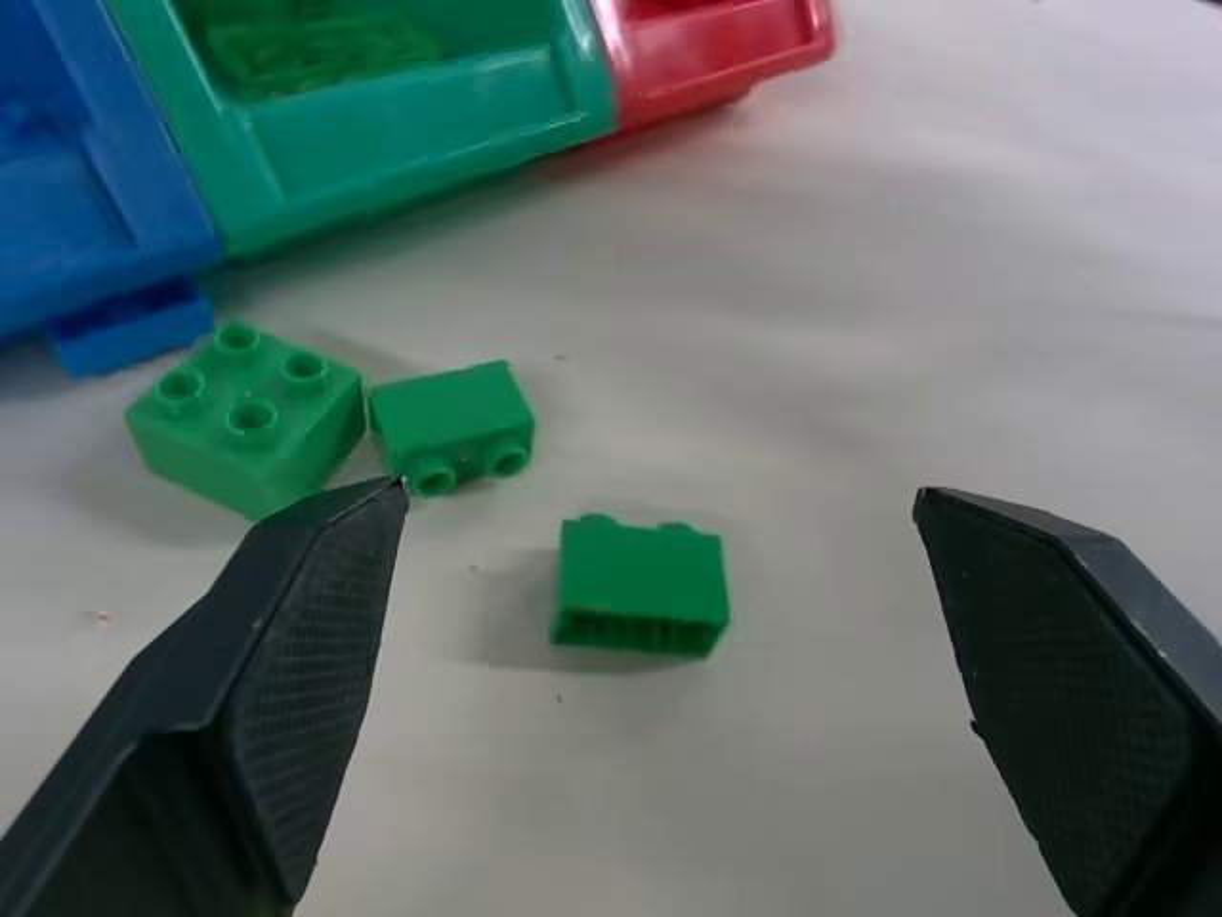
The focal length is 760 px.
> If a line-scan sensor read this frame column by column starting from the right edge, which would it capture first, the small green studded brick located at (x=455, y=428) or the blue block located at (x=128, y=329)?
The small green studded brick.
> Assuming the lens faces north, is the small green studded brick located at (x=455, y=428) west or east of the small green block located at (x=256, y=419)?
East.
